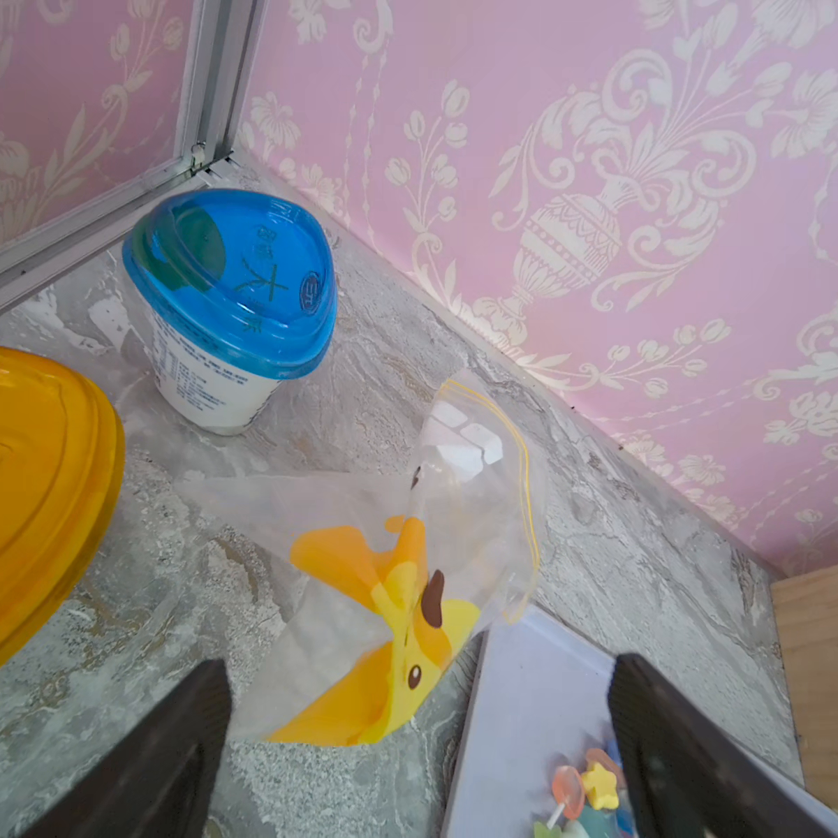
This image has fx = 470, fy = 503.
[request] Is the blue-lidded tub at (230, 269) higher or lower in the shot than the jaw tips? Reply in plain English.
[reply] The blue-lidded tub at (230, 269) is higher in the shot.
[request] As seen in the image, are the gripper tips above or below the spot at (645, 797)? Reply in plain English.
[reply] The gripper tips appear above the spot at (645, 797) in the image.
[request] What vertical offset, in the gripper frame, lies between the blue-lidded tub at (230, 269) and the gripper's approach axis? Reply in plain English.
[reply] 1.7 inches up in the wrist view.
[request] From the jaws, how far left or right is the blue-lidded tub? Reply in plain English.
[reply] 3.7 inches to the left.
